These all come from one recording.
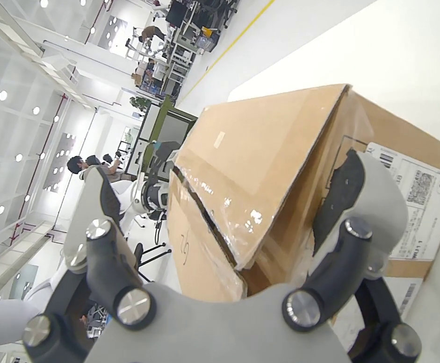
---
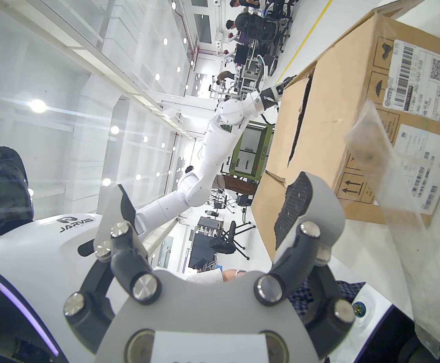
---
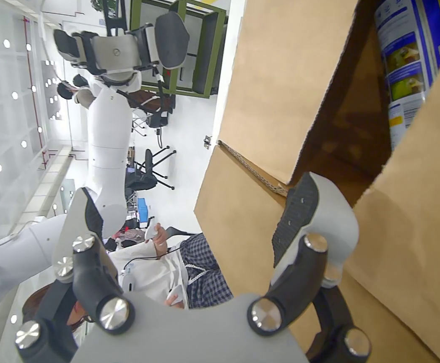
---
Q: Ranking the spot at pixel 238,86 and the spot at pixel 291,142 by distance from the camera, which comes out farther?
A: Farther: the spot at pixel 238,86
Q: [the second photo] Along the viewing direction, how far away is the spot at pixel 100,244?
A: 7.8 centimetres, roughly.
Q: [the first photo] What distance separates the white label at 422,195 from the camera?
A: Approximately 14.9 centimetres.
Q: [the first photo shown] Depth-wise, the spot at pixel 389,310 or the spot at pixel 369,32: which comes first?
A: The nearer one is the spot at pixel 389,310.
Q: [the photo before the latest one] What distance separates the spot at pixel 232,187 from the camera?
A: Estimated at 318.5 centimetres.
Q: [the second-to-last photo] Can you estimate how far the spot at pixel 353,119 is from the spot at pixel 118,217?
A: Estimated: 23.5 centimetres.
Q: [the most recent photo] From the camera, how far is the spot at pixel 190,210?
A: Around 247.5 centimetres.
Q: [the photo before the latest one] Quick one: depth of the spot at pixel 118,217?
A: The depth is 9.0 centimetres.
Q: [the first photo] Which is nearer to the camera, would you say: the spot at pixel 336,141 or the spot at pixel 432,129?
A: That's the spot at pixel 336,141.
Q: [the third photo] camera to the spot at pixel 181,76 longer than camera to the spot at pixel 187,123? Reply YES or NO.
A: NO
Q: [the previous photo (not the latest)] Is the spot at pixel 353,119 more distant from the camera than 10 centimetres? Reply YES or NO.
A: YES
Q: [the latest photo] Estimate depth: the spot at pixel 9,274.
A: 30.0 centimetres or so.
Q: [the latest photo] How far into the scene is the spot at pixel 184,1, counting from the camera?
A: The camera is 120.1 centimetres from the spot at pixel 184,1.
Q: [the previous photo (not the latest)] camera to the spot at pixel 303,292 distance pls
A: Roughly 63.1 centimetres from the viewpoint.
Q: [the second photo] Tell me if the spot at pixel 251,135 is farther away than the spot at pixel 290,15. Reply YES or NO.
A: NO
